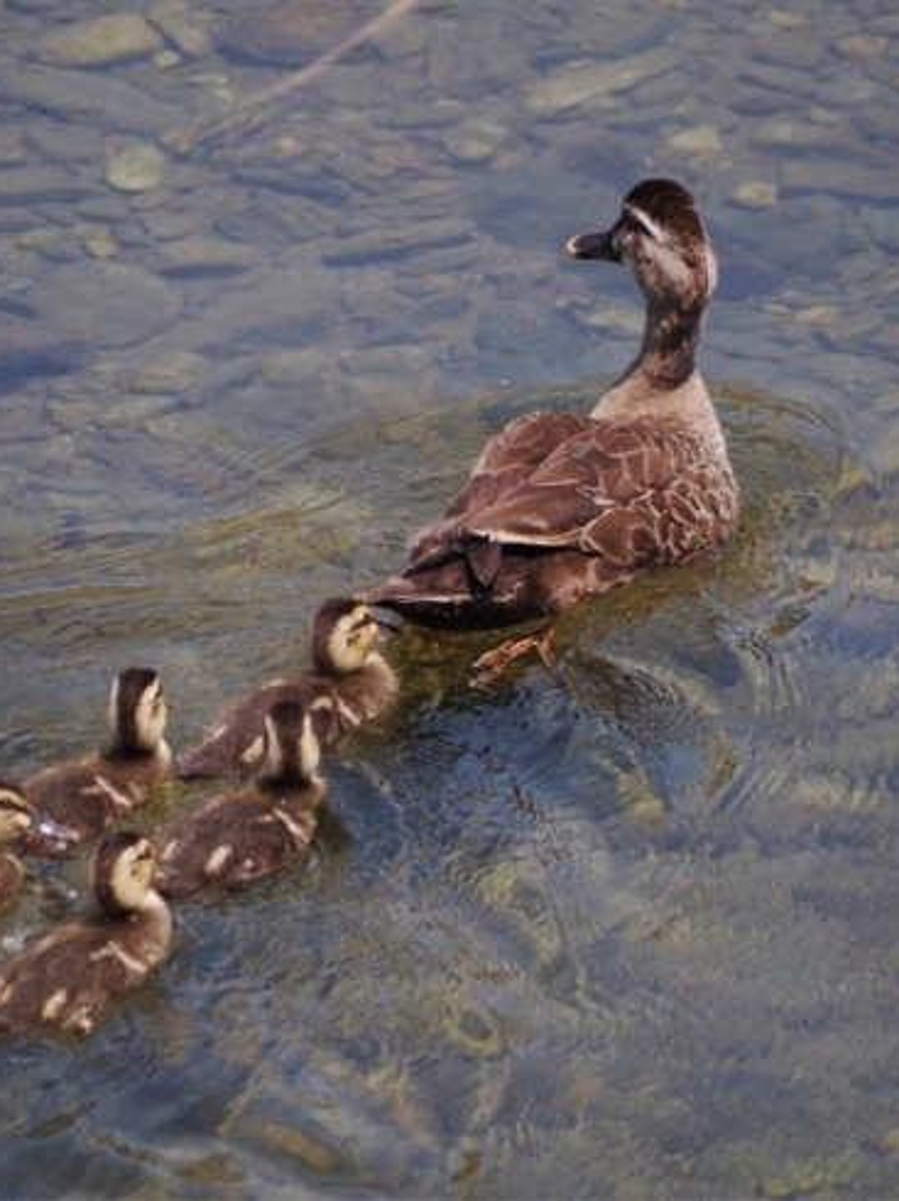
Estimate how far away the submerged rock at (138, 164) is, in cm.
1110.2
